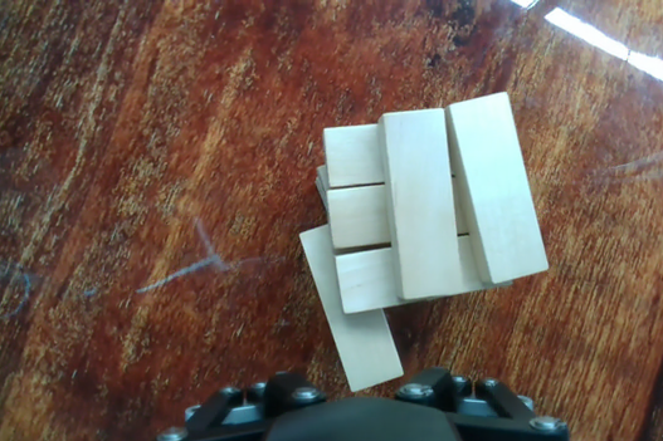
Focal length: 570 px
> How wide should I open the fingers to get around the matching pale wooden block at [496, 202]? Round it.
1 inch.
